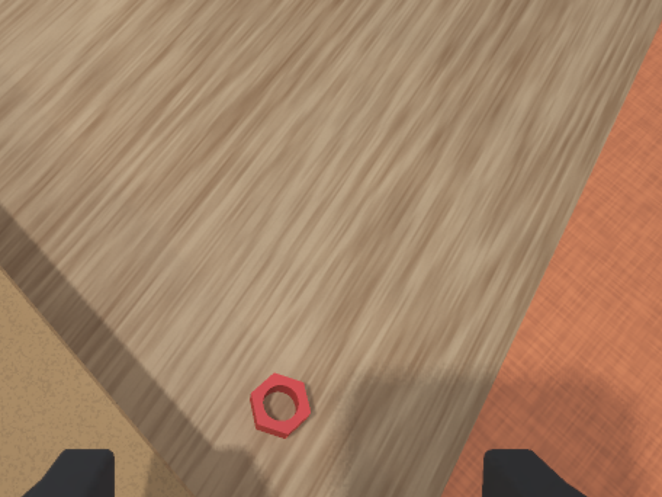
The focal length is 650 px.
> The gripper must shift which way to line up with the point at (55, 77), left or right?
left
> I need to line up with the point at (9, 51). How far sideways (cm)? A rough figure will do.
Roughly 10 cm to the left.
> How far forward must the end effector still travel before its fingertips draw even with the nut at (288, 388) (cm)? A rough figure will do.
Looks like 8 cm.
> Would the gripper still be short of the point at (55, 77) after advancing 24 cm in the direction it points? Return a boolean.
false
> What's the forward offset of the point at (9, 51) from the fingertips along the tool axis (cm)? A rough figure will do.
15 cm or so.
